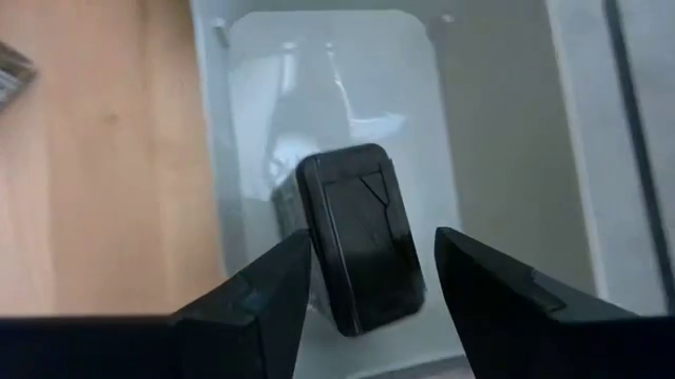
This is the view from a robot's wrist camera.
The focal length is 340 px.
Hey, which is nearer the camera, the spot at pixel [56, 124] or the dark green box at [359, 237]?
The dark green box at [359, 237]
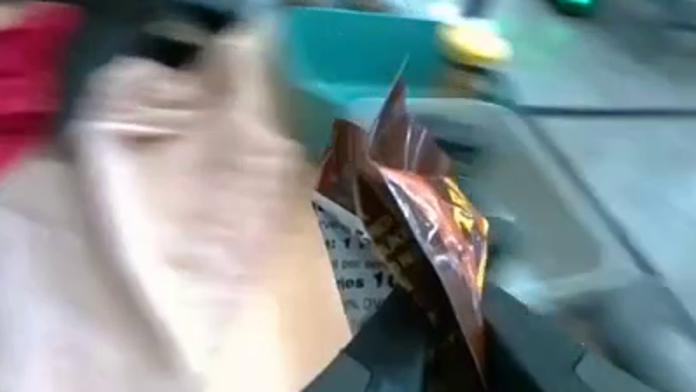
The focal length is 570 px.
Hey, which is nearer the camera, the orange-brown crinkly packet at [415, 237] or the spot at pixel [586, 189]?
The orange-brown crinkly packet at [415, 237]
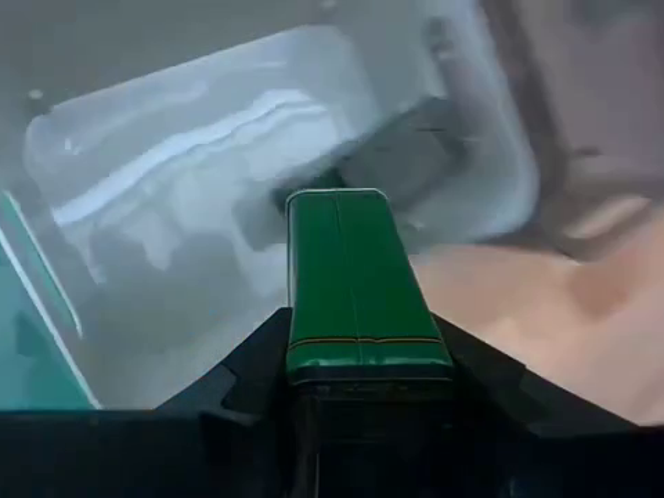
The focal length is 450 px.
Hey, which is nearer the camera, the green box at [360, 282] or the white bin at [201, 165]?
The green box
